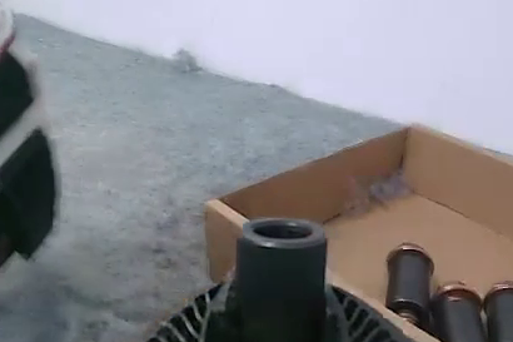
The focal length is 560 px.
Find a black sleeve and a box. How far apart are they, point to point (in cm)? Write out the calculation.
Black sleeve: at (279, 292), depth ≈ 11.3 cm
Box: at (303, 192), depth ≈ 31.1 cm
Difference across the image ≈ 1.5 cm
Depth difference = 31.1 - 11.3 = 19.8 cm
Straight-line distance = √(difference across the image² + depth difference²) = √(1.5² + 19.8²) = 19.9 cm
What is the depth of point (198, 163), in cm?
38.8
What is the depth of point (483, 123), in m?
0.47
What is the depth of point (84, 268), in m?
0.27
